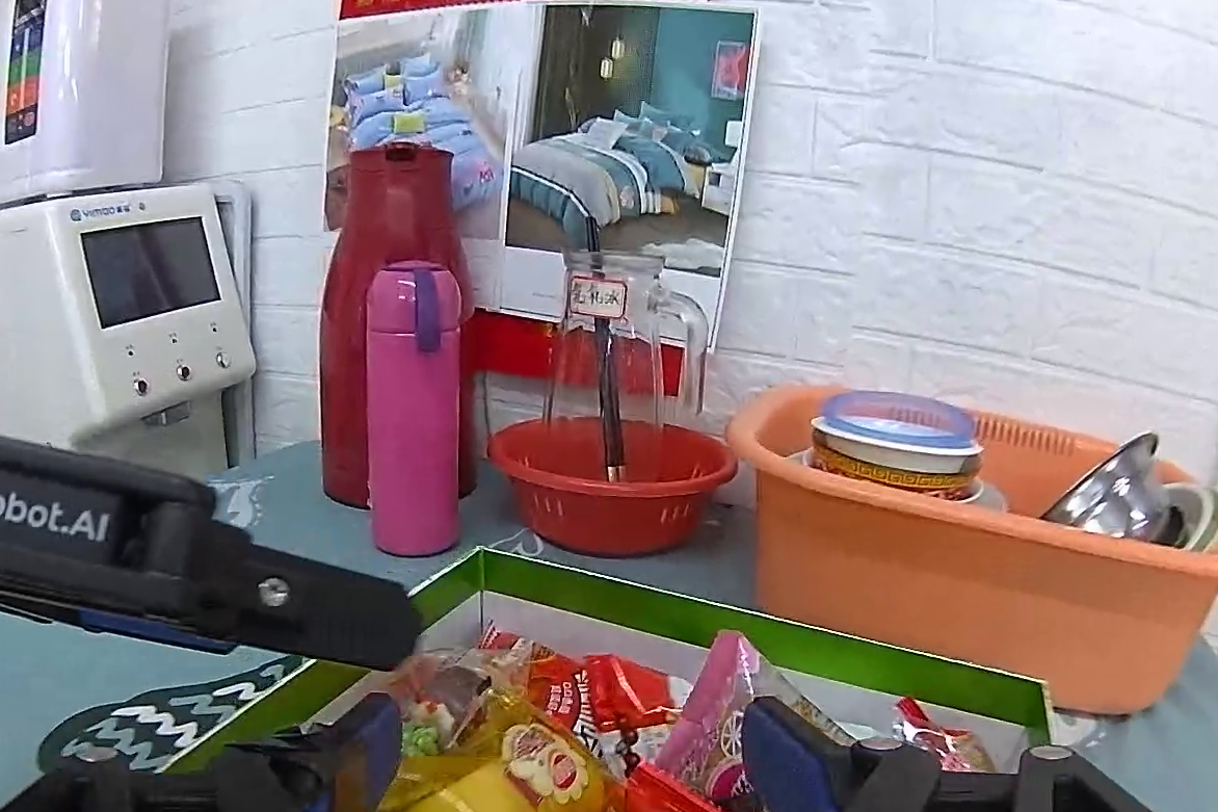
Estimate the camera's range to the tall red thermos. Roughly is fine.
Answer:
roughly 52 cm
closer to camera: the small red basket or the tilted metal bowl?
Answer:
the tilted metal bowl
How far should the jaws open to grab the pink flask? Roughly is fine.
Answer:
roughly 6 cm
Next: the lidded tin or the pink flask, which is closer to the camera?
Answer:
the lidded tin
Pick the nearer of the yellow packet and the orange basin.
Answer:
the yellow packet
